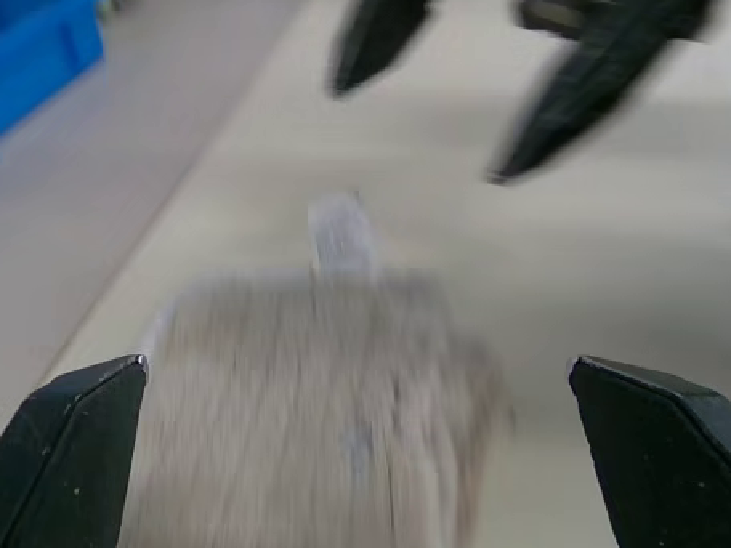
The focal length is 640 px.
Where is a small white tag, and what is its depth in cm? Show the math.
Pixel: (340, 234)
Edge pixels: (311, 240), (370, 232)
Apparent span = √((370 − 311)² + (240 − 232)²) = 60 px
Real span ≈ 3.0 cm
Distance from the camera = focal length × real span ÷ apparent span = 640 × 3.0 ÷ 60 = 32.0 cm
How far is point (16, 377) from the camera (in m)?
0.275
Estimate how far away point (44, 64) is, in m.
0.454
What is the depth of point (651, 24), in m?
0.151
